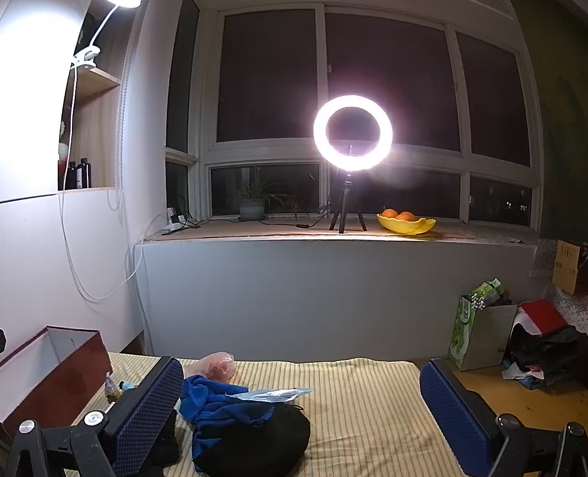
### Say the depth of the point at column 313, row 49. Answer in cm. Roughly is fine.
138

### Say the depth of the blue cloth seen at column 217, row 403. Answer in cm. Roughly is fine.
34

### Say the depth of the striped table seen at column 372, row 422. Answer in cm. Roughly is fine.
34

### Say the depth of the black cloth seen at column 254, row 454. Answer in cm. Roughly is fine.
26

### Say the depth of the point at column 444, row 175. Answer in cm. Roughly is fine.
149

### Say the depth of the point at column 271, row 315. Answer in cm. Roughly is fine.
86

